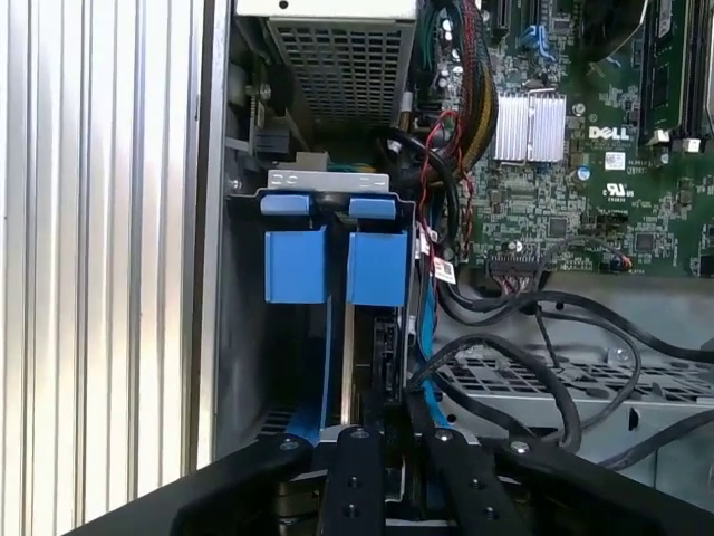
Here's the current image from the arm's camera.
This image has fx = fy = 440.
[request] Estimate the distance from the camera to the connector at pixel (385, 345).
[reply] around 16.3cm
[request] Of the two, the green motherboard at pixel (581, 169) and point (433, 380), which one is farther back?
[reply] the green motherboard at pixel (581, 169)
[request] Point (454, 194) and point (527, 452): which is further from the camera?
[reply] point (454, 194)
[request] Depth estimate for point (250, 114), please.
[reply] around 17.5cm
